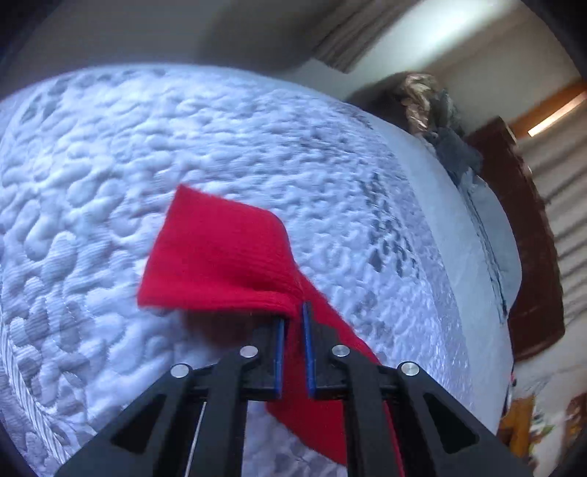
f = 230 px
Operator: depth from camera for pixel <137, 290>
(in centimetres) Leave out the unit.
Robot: 10.1
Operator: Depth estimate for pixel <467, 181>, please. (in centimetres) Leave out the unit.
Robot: 83.7
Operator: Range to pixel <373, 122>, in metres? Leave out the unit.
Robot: 0.484
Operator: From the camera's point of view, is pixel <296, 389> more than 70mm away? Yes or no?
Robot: yes
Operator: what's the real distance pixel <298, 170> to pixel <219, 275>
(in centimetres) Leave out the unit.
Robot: 15.9
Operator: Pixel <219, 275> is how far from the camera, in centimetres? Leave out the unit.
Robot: 10.0
